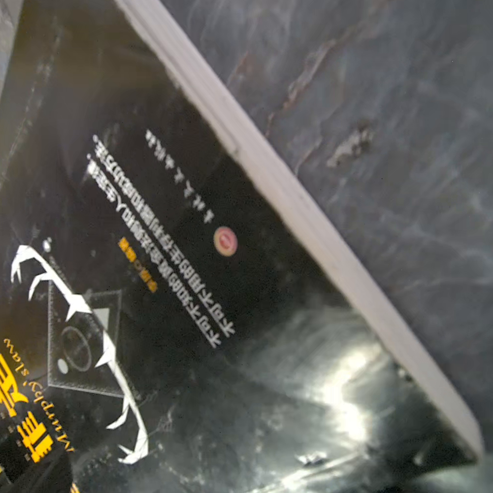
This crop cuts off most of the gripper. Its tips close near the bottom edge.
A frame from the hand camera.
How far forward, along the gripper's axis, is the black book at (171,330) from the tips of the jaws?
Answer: 16 millimeters.
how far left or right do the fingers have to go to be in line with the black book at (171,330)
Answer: Left 8 millimeters.
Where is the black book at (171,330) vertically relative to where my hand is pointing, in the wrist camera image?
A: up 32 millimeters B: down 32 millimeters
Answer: A
